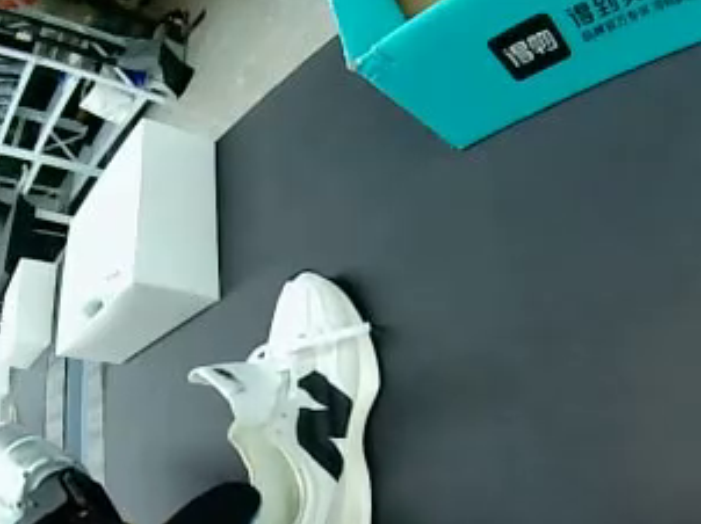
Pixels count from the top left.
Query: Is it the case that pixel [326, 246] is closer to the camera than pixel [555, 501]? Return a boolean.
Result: False
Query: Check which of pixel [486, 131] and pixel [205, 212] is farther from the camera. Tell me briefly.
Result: Pixel [205, 212], by depth.
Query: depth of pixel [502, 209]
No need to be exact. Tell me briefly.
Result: Around 0.42 m.
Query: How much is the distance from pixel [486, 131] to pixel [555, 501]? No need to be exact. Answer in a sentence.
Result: My estimate is 0.33 m.
